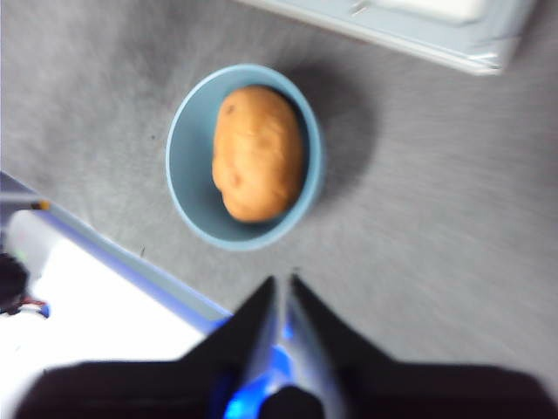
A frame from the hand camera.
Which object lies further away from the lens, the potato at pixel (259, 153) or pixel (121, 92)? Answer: pixel (121, 92)
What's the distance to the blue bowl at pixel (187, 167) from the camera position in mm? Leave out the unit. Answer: 295
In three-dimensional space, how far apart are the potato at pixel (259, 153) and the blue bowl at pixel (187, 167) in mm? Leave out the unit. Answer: 72
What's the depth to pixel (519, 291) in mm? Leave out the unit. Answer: 237
